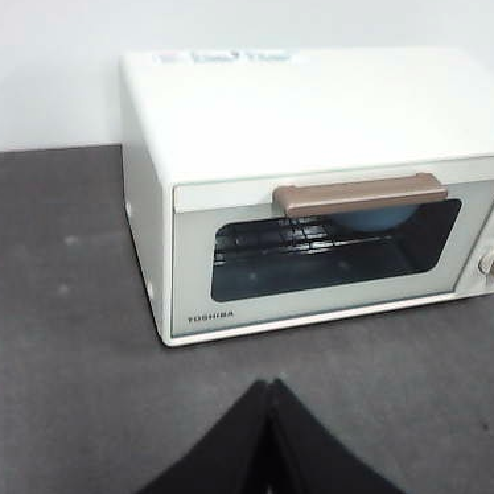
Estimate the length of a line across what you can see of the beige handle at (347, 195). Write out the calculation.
Actual size ≈ 13.3 cm
Edges: (274, 203), (443, 186)
Size in pixels = sqrt((443 - 274)^2 + (203 - 186)^2) = 170 px
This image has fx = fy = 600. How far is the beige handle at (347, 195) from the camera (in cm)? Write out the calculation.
Distance = focal length * actual size / size in pixels = 600 * 13.3 / 170 = 46.9 cm
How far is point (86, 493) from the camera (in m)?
0.448
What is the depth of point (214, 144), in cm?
44.3
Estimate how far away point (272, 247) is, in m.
0.522
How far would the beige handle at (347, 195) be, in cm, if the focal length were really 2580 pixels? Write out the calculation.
Distance = focal length * actual size / size in pixels = 2580 * 13.3 / 170 = 201.8 cm
